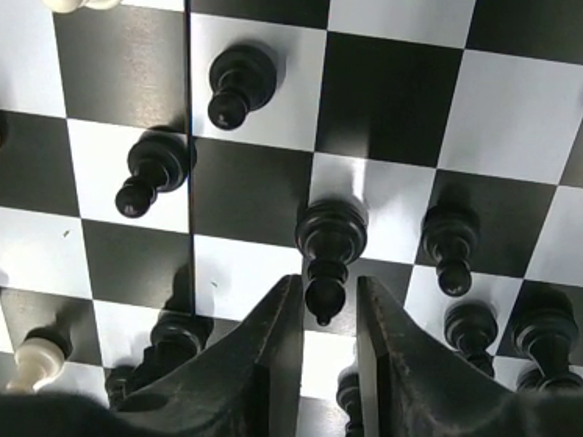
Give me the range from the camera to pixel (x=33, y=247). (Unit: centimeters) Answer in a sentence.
Measured from the camera, pixel (x=33, y=247) is 18.8 centimetres away.
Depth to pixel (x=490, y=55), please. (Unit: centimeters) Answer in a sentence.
From where the picture was taken, pixel (x=490, y=55) is about 13.6 centimetres away.
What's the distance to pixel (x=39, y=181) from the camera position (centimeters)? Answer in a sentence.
The picture puts pixel (x=39, y=181) at a depth of 17.4 centimetres.
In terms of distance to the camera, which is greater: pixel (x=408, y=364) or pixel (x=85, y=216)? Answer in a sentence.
Looking at pixel (x=408, y=364) and pixel (x=85, y=216), the one further back is pixel (x=85, y=216).
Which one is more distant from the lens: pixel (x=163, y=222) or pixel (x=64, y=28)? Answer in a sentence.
In terms of distance to the camera, between pixel (x=163, y=222) and pixel (x=64, y=28) the larger belongs to pixel (x=163, y=222).
